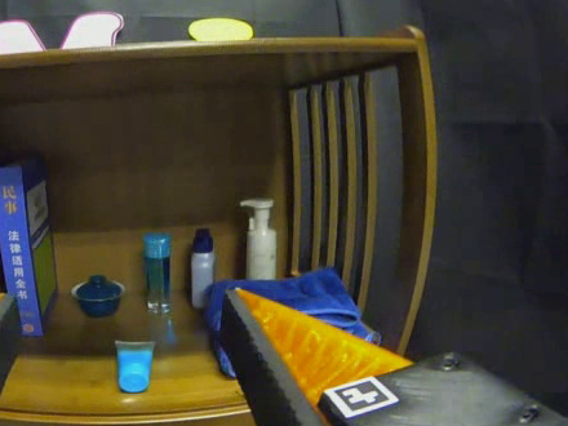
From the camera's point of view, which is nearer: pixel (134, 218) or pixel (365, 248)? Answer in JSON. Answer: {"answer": "pixel (365, 248)"}
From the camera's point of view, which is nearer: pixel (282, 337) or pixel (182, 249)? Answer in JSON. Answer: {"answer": "pixel (282, 337)"}
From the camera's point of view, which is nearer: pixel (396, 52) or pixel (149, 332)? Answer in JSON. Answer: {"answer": "pixel (396, 52)"}
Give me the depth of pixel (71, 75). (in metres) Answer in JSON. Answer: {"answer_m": 0.341}
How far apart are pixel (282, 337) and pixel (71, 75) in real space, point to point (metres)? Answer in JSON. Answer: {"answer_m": 0.350}
